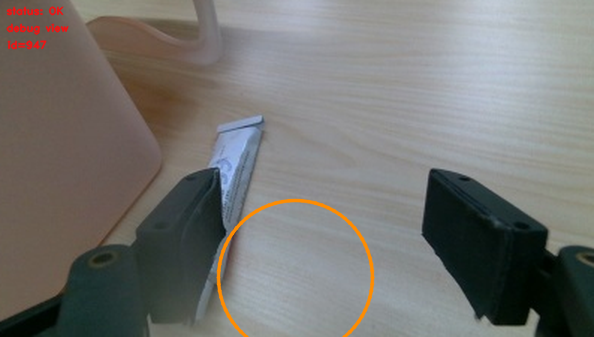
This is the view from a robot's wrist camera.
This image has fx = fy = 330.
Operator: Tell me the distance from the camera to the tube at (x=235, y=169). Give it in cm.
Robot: 19.4
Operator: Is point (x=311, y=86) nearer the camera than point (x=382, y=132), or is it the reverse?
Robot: point (x=382, y=132)
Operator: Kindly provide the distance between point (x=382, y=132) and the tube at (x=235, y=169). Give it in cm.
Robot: 9.8
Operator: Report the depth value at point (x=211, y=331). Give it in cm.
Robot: 15.2
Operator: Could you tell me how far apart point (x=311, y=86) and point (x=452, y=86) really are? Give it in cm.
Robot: 10.1
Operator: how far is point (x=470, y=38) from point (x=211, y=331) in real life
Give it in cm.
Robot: 27.8
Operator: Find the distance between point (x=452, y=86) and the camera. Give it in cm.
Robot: 23.1
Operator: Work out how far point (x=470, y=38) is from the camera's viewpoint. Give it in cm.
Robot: 26.2
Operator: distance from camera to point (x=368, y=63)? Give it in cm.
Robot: 25.7
